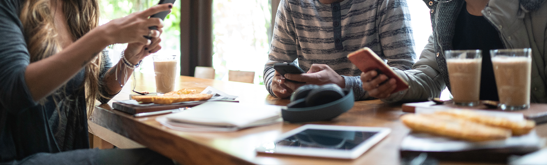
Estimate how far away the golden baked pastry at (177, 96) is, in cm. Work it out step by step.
Opposite edges: (137, 101), (210, 93)
Real size ≈ 20.1 cm
Apparent size = sqrt((210 - 137)^2 + (101 - 93)^2) = 73 px
Focal length ≈ 330 px
Depth = focal length * real size / apparent size = 330 * 20.1 / 73 = 90.9 cm
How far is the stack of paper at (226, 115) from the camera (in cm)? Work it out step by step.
Opposite edges: (156, 118), (281, 118)
Real size ≈ 26.4 cm
Apparent size = 281 - 156 = 125 px
Depth = focal length * real size / apparent size = 330 * 26.4 / 125 = 69.7 cm
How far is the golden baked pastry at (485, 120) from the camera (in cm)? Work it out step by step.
Opposite edges: (435, 112), (533, 128)
Real size ≈ 15.5 cm
Apparent size = sqrt((533 - 435)^2 + (128 - 112)^2) = 99 px
Depth = focal length * real size / apparent size = 330 * 15.5 / 99 = 51.7 cm
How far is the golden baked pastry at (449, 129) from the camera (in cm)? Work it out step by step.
Opposite edges: (400, 118), (509, 137)
Real size ≈ 16.7 cm
Apparent size = sqrt((509 - 400)^2 + (137 - 118)^2) = 111 px
Depth = focal length * real size / apparent size = 330 * 16.7 / 111 = 49.6 cm
